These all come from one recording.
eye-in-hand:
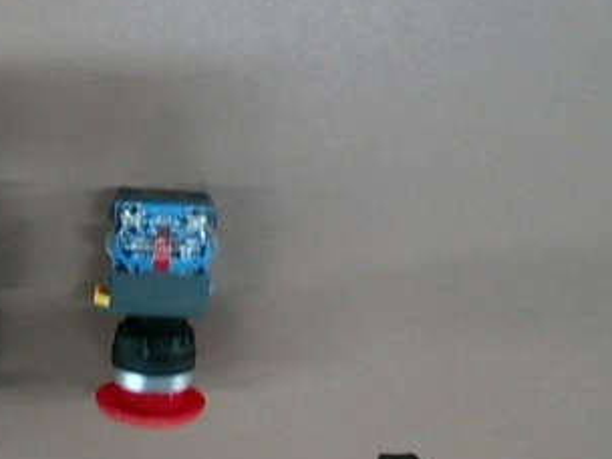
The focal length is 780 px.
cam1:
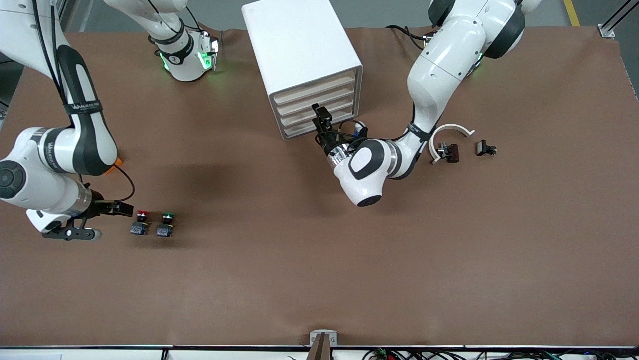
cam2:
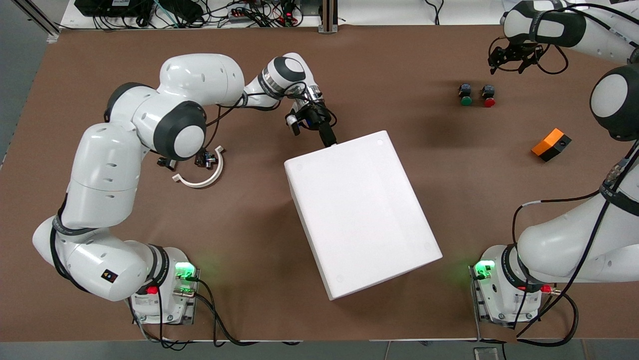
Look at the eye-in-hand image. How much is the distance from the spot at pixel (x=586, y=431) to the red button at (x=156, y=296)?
The distance is about 18.3 cm.
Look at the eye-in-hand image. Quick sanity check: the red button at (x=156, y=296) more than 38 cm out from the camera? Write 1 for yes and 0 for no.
0
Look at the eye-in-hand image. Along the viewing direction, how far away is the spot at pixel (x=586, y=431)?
It's 32.6 cm away.
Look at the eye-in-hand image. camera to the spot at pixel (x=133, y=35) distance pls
Estimated at 25.9 cm.
